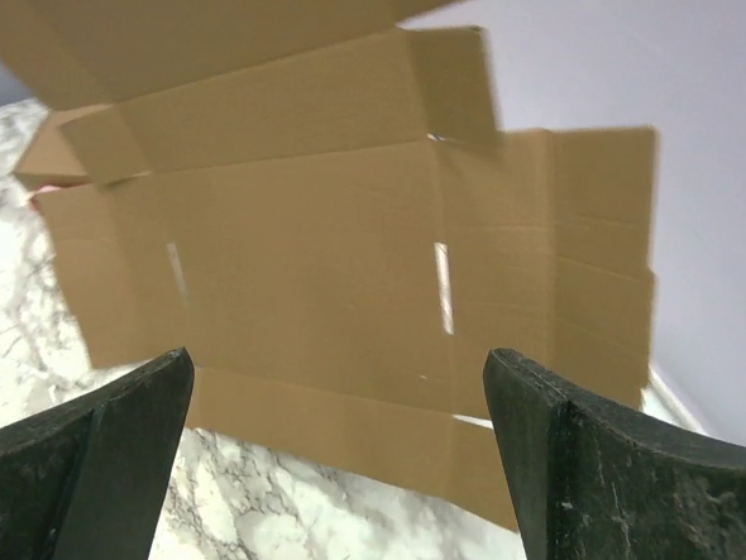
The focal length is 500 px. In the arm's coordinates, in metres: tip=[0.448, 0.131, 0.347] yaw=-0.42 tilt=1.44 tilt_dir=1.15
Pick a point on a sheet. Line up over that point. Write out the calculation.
Sheet: at (320, 269)
Going straight down, the gripper lands at: (343, 522)
Offset right in the picture ≈ -0.015 m
Offset up in the picture ≈ 0.128 m
Picture right, in the arm's axes = (cos(yaw), sin(yaw)) = (cos(-0.42), sin(-0.42)) = (0.913, -0.408)
Picture up, in the arm's axes = (-sin(yaw), cos(yaw)) = (0.408, 0.913)
Move = offset right · picture right + offset up · picture up = -0.015 · (0.913, -0.408) + 0.128 · (0.408, 0.913) = (0.039, 0.123) m
Target = tip + move = (0.448, 0.131) + (0.039, 0.123) = (0.487, 0.254) m
Length of the move = √(0.039² + 0.123²) = 0.129 m
Lined up before moving (within 0.02 m)? 0.129 ≥ 0.02, so no
